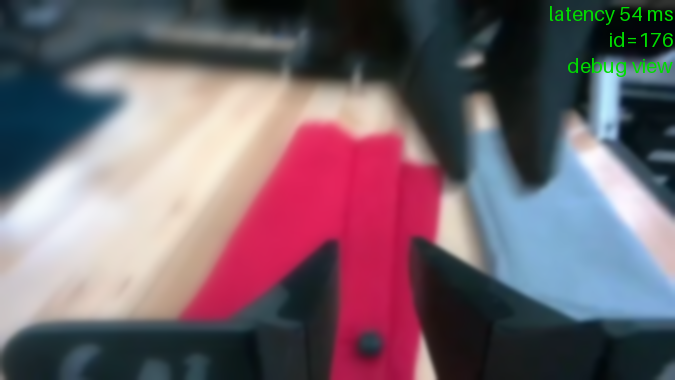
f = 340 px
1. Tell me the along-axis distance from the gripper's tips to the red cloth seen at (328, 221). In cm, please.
Roughly 14.9 cm.
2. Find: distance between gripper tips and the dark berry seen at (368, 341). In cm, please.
Roughly 10.2 cm.
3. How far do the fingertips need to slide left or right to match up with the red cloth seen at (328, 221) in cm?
Left 2.1 cm.
